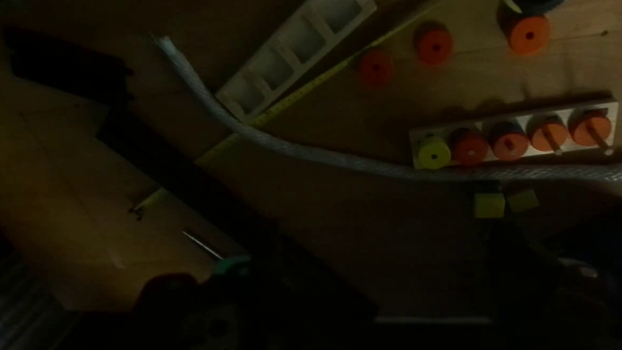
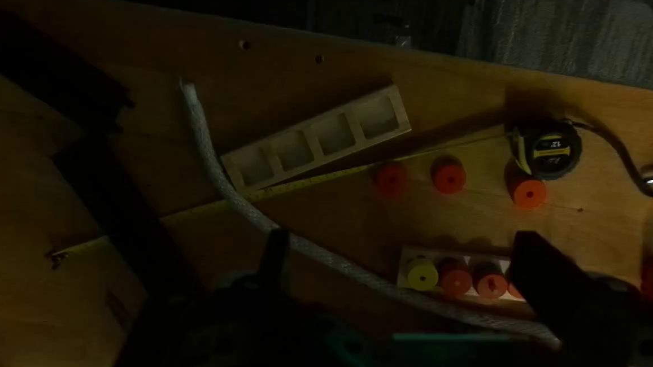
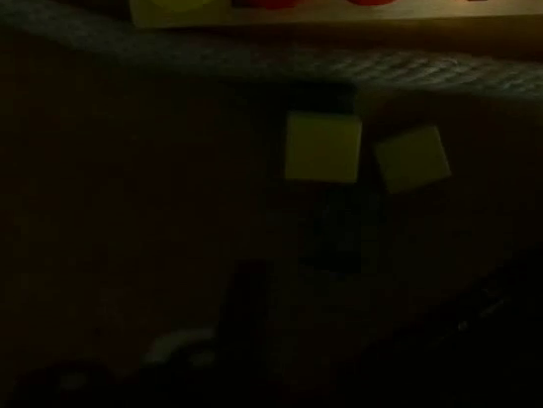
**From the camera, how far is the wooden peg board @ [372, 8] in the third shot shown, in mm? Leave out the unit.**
319

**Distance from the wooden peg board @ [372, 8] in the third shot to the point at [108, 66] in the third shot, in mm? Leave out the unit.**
127

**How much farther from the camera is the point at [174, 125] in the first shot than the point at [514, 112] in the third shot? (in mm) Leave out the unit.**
194

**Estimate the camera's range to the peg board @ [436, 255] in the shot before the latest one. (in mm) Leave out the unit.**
506

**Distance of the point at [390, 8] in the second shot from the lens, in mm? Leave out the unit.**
1194

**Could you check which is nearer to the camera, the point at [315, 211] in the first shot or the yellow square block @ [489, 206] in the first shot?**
yellow square block @ [489, 206] in the first shot

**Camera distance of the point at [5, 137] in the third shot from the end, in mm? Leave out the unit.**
611

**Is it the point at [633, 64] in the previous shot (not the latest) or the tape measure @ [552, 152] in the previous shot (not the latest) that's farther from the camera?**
point at [633, 64] in the previous shot (not the latest)

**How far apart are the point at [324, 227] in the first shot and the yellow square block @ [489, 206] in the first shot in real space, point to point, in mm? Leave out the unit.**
235

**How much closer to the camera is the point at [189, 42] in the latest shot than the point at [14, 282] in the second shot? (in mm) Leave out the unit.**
235

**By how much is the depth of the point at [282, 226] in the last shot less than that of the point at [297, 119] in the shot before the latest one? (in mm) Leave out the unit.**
96

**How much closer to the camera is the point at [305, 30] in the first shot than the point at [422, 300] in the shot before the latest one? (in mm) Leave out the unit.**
93

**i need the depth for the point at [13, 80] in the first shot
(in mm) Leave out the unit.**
548

